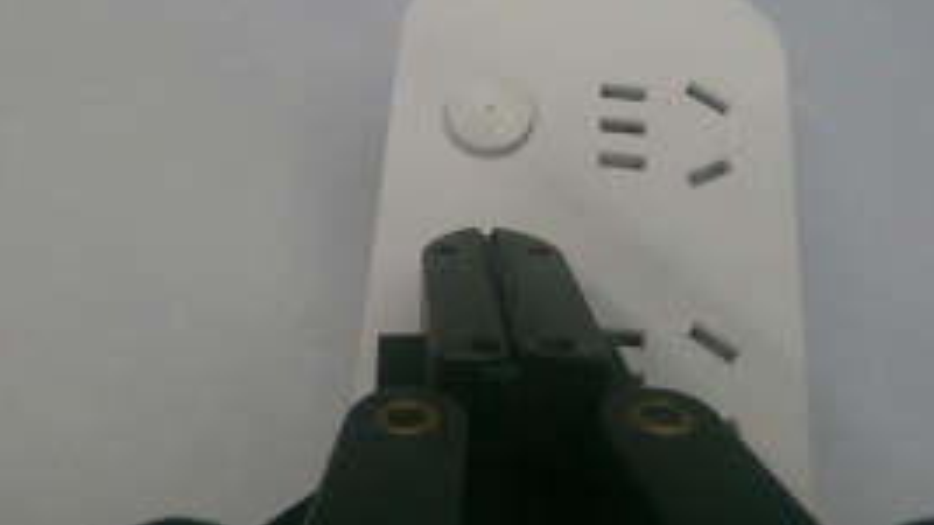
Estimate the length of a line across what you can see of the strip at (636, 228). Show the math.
Real size ≈ 6.5 cm
Edge pixels: (378, 195), (795, 249)
Size in the image = sqrt((795 - 378)^2 + (249 - 195)^2) = 420 px
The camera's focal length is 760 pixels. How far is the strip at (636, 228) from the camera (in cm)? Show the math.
Depth = focal length * real size / size in the image = 760 * 6.5 / 420 = 11.8 cm
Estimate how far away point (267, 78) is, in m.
0.162
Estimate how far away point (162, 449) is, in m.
0.138
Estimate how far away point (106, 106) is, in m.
0.159
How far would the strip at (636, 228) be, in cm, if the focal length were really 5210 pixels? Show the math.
Depth = focal length * real size / size in the image = 5210 * 6.5 / 420 = 80.6 cm
